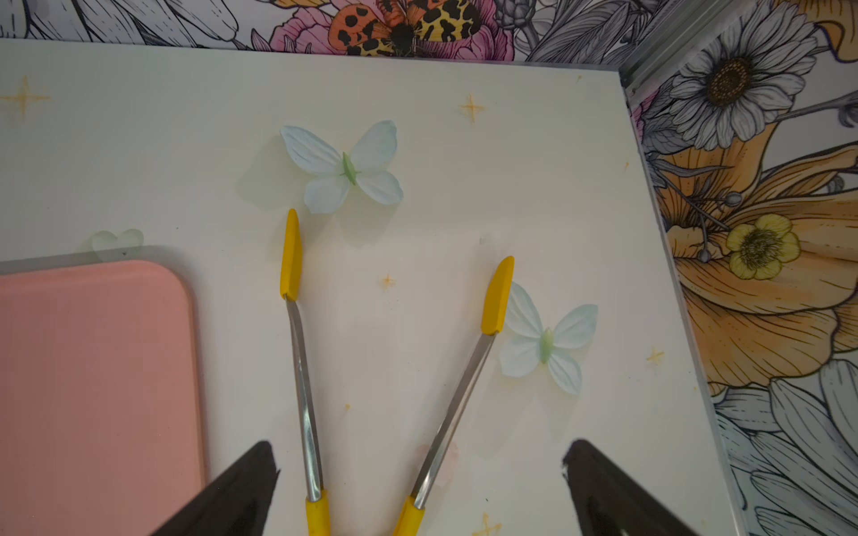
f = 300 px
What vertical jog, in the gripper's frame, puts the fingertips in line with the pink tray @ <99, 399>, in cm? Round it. The gripper should go 7 cm down.
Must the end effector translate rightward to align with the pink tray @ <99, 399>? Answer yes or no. No.
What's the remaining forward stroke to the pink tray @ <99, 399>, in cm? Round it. 8 cm from the fingertips.
